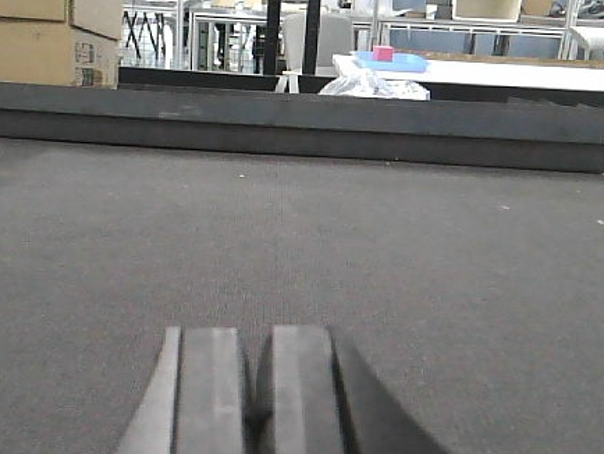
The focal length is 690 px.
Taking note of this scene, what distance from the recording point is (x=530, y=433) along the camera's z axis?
0.40 m

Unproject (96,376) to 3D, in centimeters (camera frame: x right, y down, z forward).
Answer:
(-12.2, 8.9, 40.9)

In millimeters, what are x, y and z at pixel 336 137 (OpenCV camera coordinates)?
(46, -120, 916)

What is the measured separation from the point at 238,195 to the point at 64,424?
41.3cm

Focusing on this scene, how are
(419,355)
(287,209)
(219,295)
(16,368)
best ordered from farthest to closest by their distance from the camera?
(287,209)
(219,295)
(419,355)
(16,368)

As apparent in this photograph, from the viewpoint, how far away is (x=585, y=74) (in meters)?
2.28

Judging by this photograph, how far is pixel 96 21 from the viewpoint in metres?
0.97

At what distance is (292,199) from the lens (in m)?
0.75

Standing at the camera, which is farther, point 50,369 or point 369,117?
point 369,117

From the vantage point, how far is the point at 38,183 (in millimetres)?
744

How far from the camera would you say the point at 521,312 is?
0.54 m

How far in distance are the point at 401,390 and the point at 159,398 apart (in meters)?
0.34

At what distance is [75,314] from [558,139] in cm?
67.7

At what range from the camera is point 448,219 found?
725 millimetres

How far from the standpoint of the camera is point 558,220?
74.8 centimetres

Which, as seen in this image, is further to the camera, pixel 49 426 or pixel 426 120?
pixel 426 120

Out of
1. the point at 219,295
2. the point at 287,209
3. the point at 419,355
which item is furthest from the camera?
the point at 287,209

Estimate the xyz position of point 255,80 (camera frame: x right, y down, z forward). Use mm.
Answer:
(-116, -371, 1717)

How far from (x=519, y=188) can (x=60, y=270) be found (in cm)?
54.6

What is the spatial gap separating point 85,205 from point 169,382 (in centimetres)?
62.3

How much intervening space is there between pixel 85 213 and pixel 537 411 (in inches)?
17.49

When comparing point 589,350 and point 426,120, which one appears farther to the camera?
point 426,120

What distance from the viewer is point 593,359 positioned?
18.84 inches
